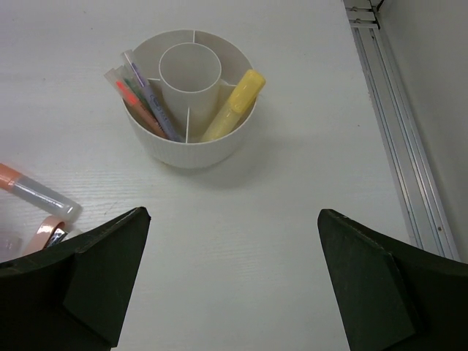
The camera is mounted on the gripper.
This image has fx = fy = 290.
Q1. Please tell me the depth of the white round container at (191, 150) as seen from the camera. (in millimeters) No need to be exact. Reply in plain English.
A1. I'd say 292 millimetres.

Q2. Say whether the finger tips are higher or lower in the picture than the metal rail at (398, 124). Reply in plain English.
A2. In the picture, the finger tips appear lower than the metal rail at (398, 124).

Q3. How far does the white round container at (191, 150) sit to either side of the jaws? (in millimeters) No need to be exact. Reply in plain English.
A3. For the white round container at (191, 150): 42 millimetres to the left.

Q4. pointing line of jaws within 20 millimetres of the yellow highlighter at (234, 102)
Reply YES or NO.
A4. NO

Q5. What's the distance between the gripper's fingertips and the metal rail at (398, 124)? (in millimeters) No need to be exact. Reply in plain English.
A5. The metal rail at (398, 124) is 426 millimetres away.

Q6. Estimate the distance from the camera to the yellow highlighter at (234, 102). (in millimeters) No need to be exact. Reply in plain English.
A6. I'd estimate 305 millimetres.

